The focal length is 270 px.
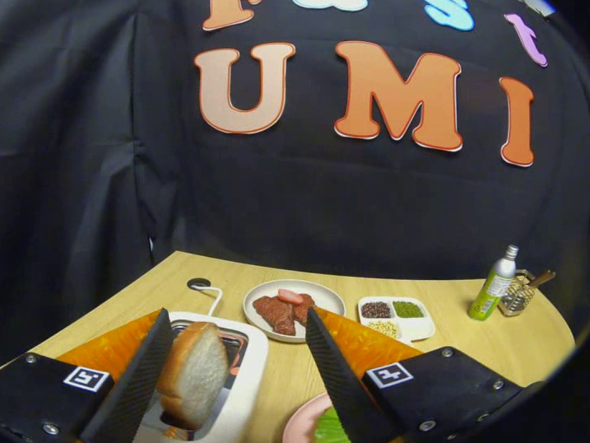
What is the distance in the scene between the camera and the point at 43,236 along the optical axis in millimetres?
520

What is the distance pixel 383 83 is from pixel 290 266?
0.70m

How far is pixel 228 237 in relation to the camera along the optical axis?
910 mm

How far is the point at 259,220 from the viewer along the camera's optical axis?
2.798 ft

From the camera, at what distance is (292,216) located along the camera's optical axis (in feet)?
2.69

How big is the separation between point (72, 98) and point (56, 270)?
617 millimetres

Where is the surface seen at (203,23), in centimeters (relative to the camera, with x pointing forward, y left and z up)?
(63.9, 26.8, 77.5)

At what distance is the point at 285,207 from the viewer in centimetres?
81.7

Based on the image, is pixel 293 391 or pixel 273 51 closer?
pixel 293 391

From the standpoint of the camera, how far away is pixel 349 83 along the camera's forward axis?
639mm

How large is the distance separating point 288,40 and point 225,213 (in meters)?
0.67

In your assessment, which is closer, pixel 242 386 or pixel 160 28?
pixel 242 386

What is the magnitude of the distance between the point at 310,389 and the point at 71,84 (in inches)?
40.46

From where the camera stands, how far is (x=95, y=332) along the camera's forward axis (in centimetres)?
36.6

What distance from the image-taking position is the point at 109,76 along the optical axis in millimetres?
607

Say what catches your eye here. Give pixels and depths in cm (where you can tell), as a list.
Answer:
- white toaster (232, 422)
- bread slice (194, 383)
- green bottle (491, 286)
- seasoning tray (397, 317): 52.2 cm
- meat plate (294, 307): 52.6 cm
- leafy greens (332, 436)

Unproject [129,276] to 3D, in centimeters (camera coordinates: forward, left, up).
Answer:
(86.5, 61.1, -25.4)

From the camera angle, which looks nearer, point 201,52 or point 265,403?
point 265,403
